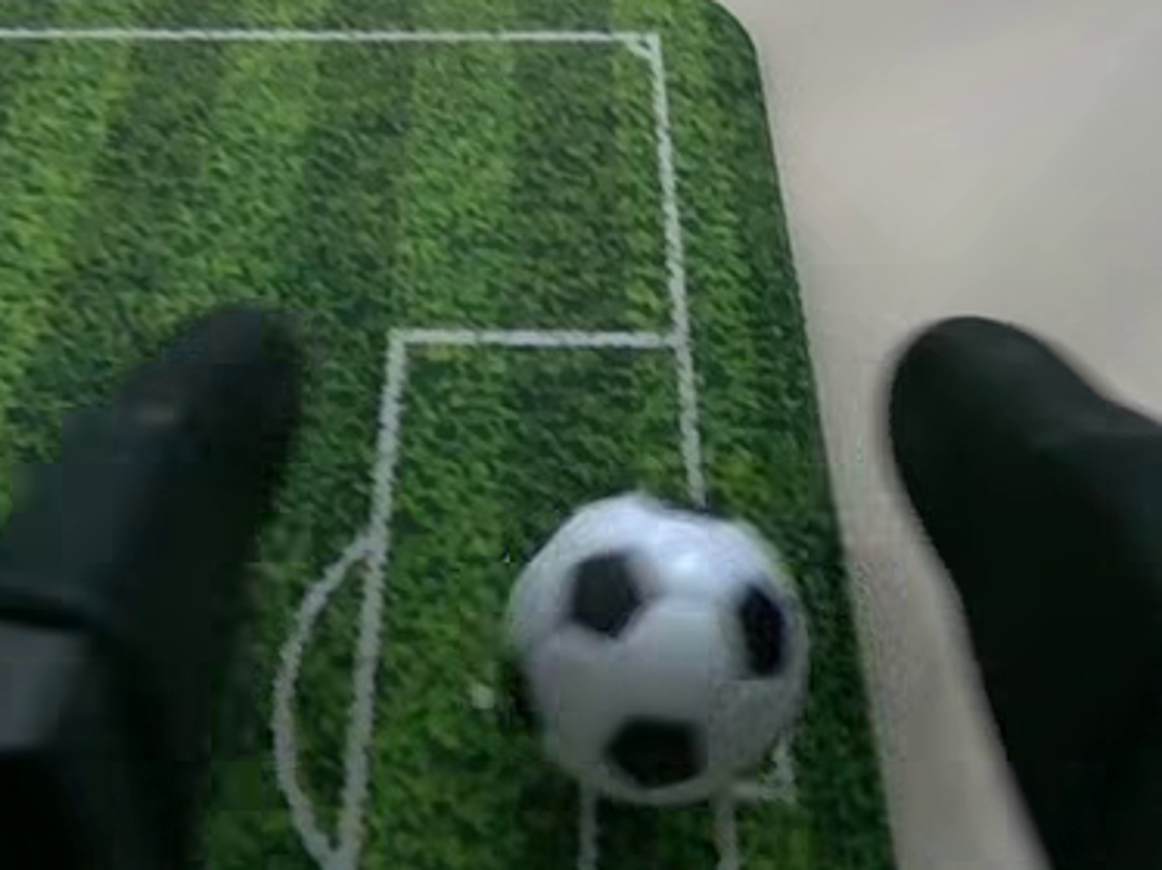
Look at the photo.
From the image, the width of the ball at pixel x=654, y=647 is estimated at 25 mm.
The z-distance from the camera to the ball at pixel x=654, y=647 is 94 mm.
